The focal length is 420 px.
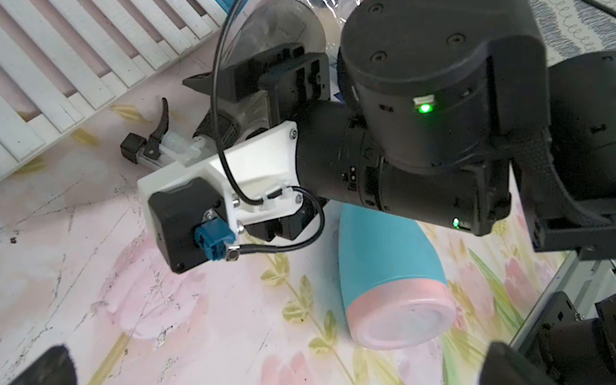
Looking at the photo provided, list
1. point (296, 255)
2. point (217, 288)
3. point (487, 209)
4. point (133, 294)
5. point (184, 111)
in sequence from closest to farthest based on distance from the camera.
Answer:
point (487, 209) → point (133, 294) → point (217, 288) → point (184, 111) → point (296, 255)

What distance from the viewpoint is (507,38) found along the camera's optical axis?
148 millimetres

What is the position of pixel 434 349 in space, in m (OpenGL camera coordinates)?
(0.121, -0.139, -0.446)

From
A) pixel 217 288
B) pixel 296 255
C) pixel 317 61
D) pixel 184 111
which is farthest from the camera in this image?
pixel 296 255

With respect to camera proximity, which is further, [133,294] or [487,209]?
[133,294]

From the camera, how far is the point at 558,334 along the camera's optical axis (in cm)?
52.7

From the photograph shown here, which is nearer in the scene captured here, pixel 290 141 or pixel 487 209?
pixel 487 209

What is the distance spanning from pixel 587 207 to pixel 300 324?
0.760ft

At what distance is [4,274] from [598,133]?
0.324 meters

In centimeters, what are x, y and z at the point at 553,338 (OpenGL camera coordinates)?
(27.8, -15.1, -53.1)

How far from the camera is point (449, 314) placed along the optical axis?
34.5 cm

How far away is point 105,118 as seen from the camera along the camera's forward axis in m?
0.316

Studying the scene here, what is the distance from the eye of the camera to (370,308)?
33.2 cm

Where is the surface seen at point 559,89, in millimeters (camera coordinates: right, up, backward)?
(123, 49, -211)

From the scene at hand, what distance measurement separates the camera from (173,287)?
30.8 cm

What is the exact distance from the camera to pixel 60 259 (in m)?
0.269

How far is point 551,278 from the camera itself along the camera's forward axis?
0.634m

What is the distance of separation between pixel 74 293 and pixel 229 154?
0.469 ft

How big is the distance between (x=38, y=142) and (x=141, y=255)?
0.100 metres

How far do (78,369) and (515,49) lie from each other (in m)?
0.280

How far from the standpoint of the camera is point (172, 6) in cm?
36.9

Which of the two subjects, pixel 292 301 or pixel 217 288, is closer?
pixel 217 288
